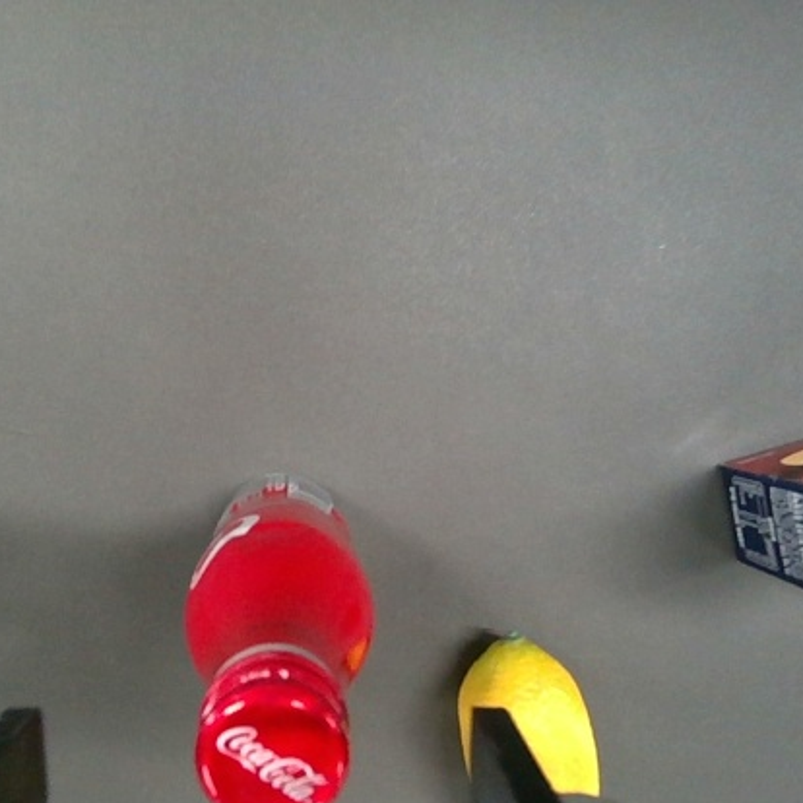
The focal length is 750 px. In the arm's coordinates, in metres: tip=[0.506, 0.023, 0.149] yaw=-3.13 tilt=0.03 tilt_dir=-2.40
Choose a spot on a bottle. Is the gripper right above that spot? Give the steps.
Bottle: at (276, 602)
Going straight down, the gripper lands at: (249, 723)
Error right in the image ~ 0.006 m
Error up in the image ~ 0.018 m
Image right, in the arm's axes = (cos(yaw), sin(yaw)) = (cos(-3.13), sin(-3.13)) = (-1.000, -0.012)
Image up, in the arm's axes = (-sin(yaw), cos(yaw)) = (0.012, -1.000)
Move = error right * image right + error up * image up = 0.006 * (-1.000, -0.012) + 0.018 * (0.012, -1.000) = (-0.006, -0.018) m
Target = tip + move = (0.506, 0.023) + (-0.006, -0.018) = (0.500, 0.005) m
Length of the move = sqrt((-0.006)**2 + (-0.018)**2) = 0.019 m
Lined up (within 0.02 m)? 0.019 < 0.02, so yes
